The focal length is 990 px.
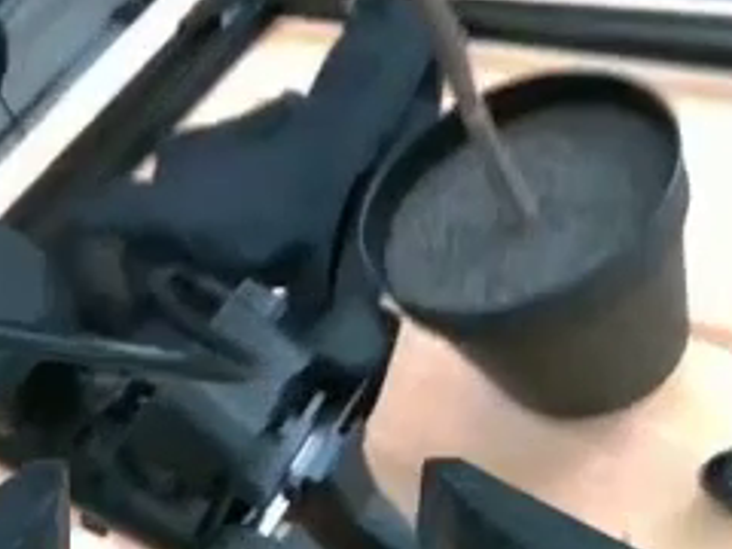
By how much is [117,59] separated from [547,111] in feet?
1.717

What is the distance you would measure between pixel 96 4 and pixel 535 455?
3.146 metres

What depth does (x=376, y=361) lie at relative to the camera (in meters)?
0.371

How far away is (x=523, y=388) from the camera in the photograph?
0.410 m

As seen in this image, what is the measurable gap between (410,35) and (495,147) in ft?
0.895

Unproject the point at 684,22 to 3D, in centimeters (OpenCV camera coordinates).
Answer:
(15.2, -12.3, 53.7)

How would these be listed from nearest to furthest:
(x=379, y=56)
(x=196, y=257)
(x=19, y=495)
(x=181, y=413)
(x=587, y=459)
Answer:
1. (x=19, y=495)
2. (x=181, y=413)
3. (x=587, y=459)
4. (x=196, y=257)
5. (x=379, y=56)

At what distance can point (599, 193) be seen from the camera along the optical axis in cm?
38.7

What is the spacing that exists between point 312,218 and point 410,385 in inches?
4.39

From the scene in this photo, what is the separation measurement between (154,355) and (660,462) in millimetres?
202

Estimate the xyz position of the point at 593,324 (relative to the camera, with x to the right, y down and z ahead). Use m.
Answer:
(0.076, 0.018, 0.365)

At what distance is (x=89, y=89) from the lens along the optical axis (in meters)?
0.836

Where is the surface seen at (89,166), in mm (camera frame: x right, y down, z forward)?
(-211, -84, 740)

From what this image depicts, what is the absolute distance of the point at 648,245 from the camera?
1.153 feet

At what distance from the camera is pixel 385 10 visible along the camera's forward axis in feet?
2.146

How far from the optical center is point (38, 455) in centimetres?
34.5

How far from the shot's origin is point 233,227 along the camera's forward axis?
0.541m

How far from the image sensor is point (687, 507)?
385mm

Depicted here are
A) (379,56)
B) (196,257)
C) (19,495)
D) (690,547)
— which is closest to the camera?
(19,495)

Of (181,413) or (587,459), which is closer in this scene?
(181,413)

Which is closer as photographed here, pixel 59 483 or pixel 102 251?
pixel 59 483

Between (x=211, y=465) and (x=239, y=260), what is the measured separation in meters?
0.217

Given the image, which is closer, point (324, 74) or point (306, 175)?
point (306, 175)
